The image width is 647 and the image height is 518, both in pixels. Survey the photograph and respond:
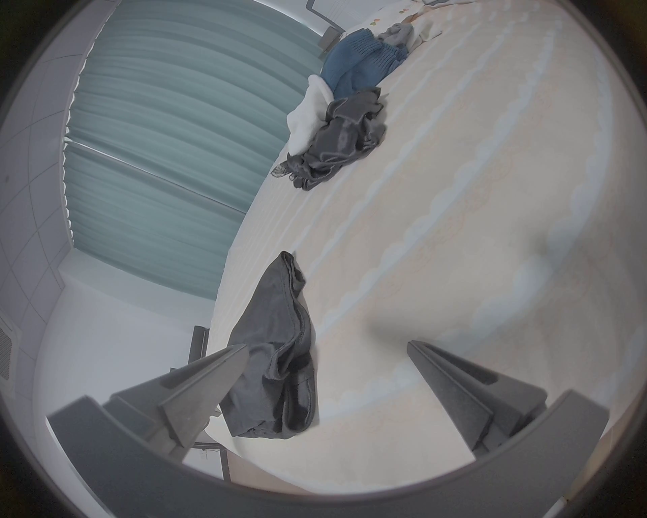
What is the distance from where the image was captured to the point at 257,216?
781 millimetres

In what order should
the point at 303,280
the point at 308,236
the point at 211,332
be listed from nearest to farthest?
1. the point at 303,280
2. the point at 308,236
3. the point at 211,332

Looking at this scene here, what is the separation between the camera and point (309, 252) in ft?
0.794

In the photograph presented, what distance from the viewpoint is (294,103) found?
3.608ft

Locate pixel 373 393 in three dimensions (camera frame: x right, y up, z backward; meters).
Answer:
(0.035, -0.094, -0.101)

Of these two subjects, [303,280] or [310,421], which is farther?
[303,280]

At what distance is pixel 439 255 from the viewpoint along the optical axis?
10.1 centimetres

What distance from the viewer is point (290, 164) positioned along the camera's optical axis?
0.314 m

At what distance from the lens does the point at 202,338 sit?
1.976m

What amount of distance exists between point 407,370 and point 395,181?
0.157m

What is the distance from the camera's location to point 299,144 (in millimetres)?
299

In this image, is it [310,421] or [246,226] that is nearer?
[310,421]

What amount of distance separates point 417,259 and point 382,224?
50 mm

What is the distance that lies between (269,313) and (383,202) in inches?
7.87

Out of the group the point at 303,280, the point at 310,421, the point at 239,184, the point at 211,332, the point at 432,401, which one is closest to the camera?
the point at 432,401

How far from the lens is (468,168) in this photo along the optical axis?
9.5 centimetres

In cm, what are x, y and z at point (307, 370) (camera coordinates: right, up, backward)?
(-1.5, -11.0, -15.4)

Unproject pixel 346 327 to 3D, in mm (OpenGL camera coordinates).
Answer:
(21, -59, -145)

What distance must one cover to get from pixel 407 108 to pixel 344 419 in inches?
13.41

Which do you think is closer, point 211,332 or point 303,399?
point 303,399

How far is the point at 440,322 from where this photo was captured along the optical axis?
8.7cm

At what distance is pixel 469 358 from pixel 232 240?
210.1cm

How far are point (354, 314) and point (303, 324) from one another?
65 millimetres
